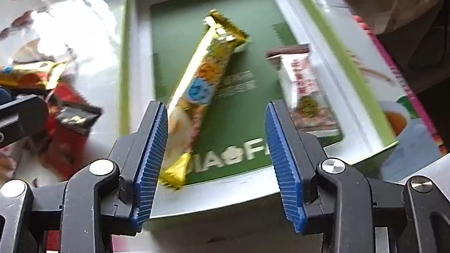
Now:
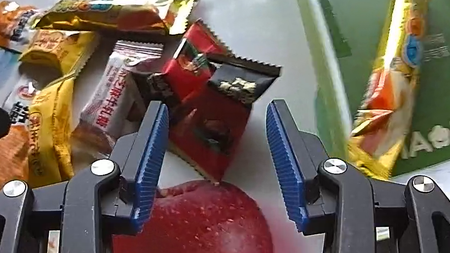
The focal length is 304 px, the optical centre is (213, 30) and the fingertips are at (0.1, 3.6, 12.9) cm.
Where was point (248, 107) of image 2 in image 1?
[84, 135]
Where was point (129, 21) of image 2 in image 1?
[24, 81]
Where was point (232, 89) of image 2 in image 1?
[68, 123]
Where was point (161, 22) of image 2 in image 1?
[41, 81]
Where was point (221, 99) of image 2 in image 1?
[64, 130]
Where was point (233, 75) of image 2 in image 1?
[73, 114]
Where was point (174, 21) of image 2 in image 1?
[49, 79]
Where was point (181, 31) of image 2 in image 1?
[53, 87]
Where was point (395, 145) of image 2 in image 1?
[179, 162]
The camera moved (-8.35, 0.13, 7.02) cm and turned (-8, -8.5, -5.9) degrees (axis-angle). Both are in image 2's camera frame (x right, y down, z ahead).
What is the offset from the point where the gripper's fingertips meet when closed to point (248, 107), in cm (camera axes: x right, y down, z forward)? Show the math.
Match in image 1: (84, 135)
Lens distortion: too large to triangulate
Depth by eye ≈ 13.5 cm
Right of the camera = (x − centre x) × depth ÷ focal length = (248 − 213) × 13.5 ÷ 304 = 1.6 cm
Down from the camera = (y − centre y) × depth ÷ focal length = (107 − 30) × 13.5 ÷ 304 = 3.4 cm
From the fingertips = (right, down, depth) − fingertips = (1.6, 3.4, 13.5) − (0.1, 3.6, 12.9) = (1.5, -0.2, 0.6) cm
Would the fingertips close on that exact spot? maybe
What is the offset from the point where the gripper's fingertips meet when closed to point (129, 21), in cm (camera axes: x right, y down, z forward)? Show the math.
Match in image 1: (24, 81)
Lens distortion: too large to triangulate
Depth by eye ≈ 19.1 cm
Right of the camera = (x − centre x) × depth ÷ focal length = (129 − 213) × 19.1 ÷ 304 = -5.3 cm
Down from the camera = (y − centre y) × depth ÷ focal length = (21 − 30) × 19.1 ÷ 304 = -0.6 cm
From the fingertips = (right, down, depth) − fingertips = (-5.3, -0.6, 19.1) − (0.1, 3.6, 12.9) = (-5.4, -4.2, 6.2) cm
Would the fingertips close on that exact spot? no
